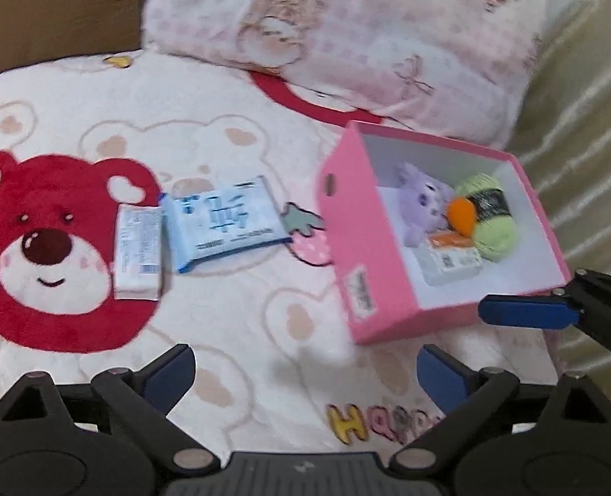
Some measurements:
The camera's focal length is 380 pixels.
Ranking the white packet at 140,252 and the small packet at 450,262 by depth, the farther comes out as the small packet.
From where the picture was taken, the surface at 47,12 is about 12.5 in away.
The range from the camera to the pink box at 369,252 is 13.5 in.
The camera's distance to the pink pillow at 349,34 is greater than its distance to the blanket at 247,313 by 4.7 in.
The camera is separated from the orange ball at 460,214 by 17.9 in.
